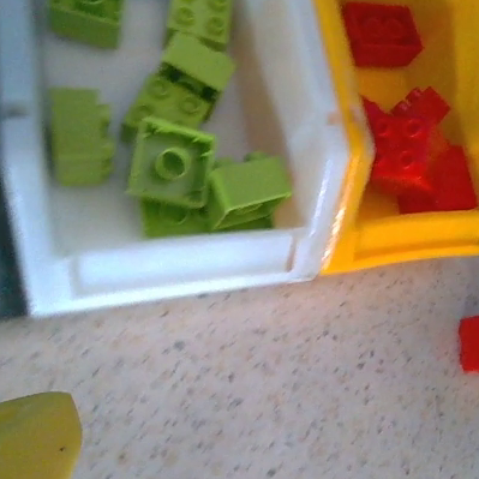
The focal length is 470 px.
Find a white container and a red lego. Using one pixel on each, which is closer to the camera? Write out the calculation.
White container: pixel (87, 257), depth ≈ 17.0 cm
Red lego: pixel (382, 33), depth ≈ 29.1 cm
Comparison: 17.0 < 29.1
Answer: white container
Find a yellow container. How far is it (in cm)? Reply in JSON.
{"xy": [467, 61], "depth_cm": 27.0}
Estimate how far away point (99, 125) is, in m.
0.196
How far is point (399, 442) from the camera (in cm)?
25.0
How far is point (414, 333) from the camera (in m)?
0.272
